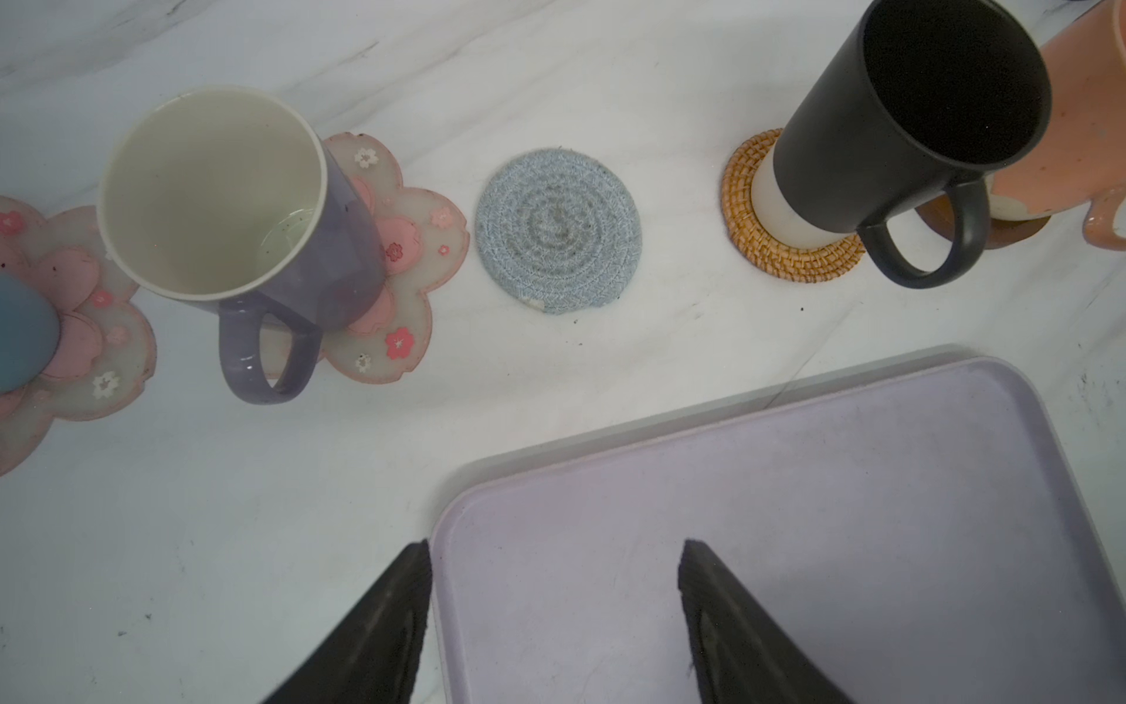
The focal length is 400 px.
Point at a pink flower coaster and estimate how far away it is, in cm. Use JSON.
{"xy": [377, 350], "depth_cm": 23.7}
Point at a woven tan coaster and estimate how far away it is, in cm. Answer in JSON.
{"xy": [795, 265], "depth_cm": 26.2}
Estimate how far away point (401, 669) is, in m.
0.080
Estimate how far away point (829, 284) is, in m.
0.267
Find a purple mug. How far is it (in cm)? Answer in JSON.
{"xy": [236, 223], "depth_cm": 21.4}
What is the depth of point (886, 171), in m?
0.179
